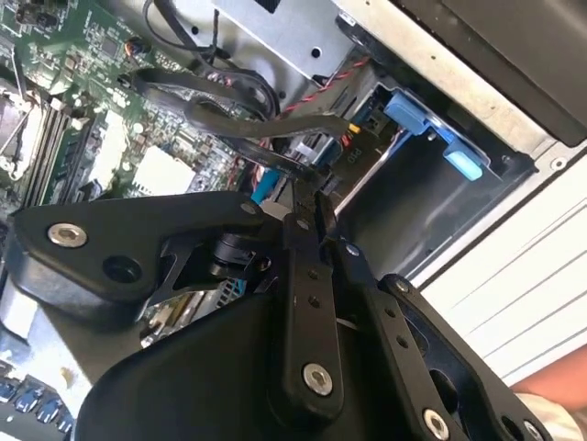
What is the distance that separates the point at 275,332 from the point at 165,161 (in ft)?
0.89

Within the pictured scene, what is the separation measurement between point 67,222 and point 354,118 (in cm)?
11.2

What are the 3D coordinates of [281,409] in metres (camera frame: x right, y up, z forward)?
(-0.002, -0.032, 0.062)

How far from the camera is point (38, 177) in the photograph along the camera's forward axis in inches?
13.14

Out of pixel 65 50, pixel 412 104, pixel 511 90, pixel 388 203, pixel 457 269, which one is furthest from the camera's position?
pixel 457 269

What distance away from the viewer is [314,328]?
7.6cm

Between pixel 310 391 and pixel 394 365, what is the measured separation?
0.071 ft

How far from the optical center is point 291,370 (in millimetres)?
64

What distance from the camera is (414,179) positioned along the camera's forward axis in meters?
0.23

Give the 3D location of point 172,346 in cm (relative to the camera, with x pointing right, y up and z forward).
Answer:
(-2.2, -2.3, 6.6)

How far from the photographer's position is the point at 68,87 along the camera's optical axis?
0.30 metres

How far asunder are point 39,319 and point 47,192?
1.007 feet

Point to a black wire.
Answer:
[267, 156]

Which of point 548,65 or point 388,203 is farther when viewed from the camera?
point 388,203

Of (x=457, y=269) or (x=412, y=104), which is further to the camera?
(x=457, y=269)

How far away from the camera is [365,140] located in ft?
0.48

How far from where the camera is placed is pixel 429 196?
0.21m

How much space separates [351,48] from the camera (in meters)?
0.19
